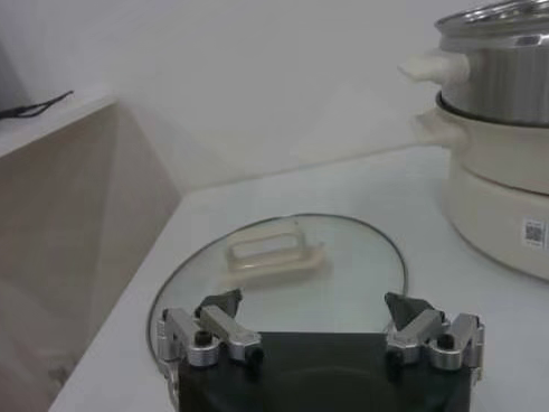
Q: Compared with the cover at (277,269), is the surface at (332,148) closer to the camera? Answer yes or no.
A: No.
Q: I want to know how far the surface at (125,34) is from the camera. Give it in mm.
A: 620 mm.
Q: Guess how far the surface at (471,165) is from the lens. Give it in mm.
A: 329 mm.
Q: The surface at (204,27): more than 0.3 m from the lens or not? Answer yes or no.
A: Yes.
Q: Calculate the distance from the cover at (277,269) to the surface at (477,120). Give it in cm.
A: 23.2 cm.
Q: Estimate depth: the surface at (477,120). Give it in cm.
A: 29.1 cm.
